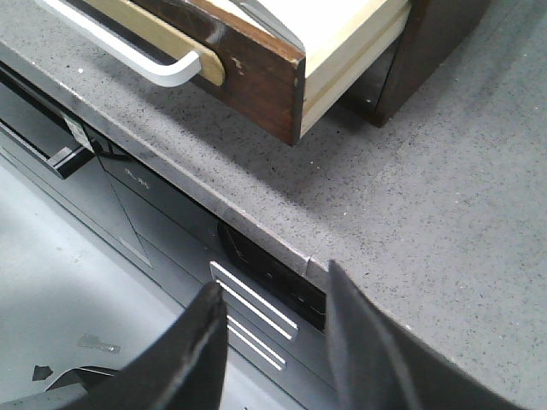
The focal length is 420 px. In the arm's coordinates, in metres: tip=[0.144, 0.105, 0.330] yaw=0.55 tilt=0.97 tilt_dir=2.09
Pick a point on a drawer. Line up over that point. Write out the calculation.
Drawer: pixel (279, 83)
Spot straight below the gripper: below the image
Gap right in the image ≈ 0.005 m
Gap up in the image ≈ 0.157 m
Image right, in the arm's axes = (cos(yaw), sin(yaw)) = (cos(0.55), sin(0.55)) = (0.853, 0.523)
Image up, in the arm's axes = (-sin(yaw), cos(yaw)) = (-0.523, 0.853)
Move = gap right * image right + gap up * image up = 0.005 * (0.853, 0.523) + 0.157 * (-0.523, 0.853) = (-0.078, 0.137) m
Target = tip + move = (0.144, 0.105) + (-0.078, 0.137) = (0.066, 0.242) m
Length of the move = sqrt((-0.078)^2 + 0.137^2) = 0.158 m
Lined up before the move (within 0.02 m)? 0.158 >= 0.02, so no
